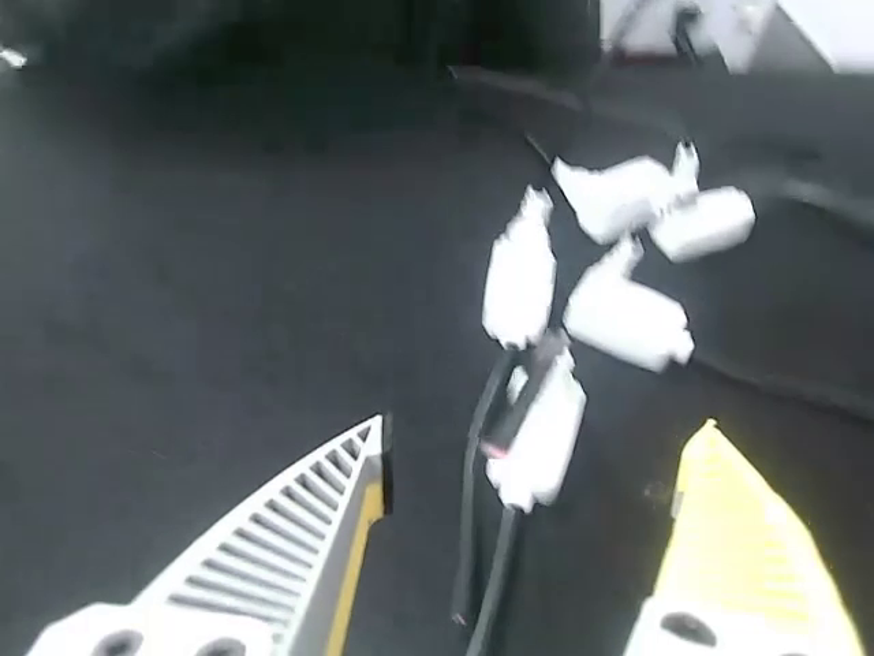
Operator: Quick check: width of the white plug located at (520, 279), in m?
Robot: 0.031 meters.
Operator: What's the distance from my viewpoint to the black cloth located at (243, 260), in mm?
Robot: 326 millimeters.
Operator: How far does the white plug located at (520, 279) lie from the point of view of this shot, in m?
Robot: 0.288 meters.
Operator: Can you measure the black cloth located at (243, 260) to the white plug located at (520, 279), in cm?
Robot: 14.5 centimeters.
